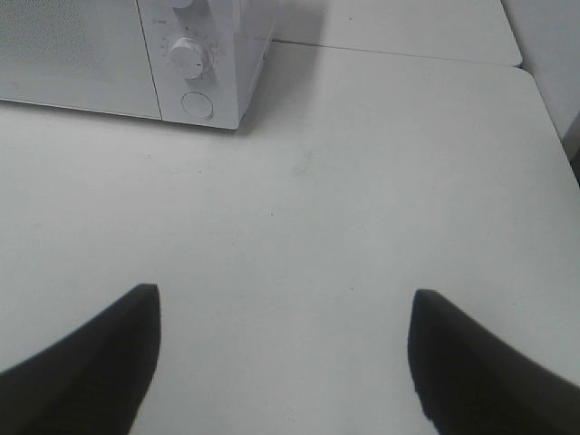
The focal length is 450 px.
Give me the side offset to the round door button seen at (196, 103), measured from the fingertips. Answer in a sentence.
Measured left/right from the fingertips, the round door button seen at (196, 103) sits 3.8 inches to the left.
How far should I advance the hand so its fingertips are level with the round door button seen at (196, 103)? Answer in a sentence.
The fingertips would come level with the round door button seen at (196, 103) after a forward move of 16.4 inches.
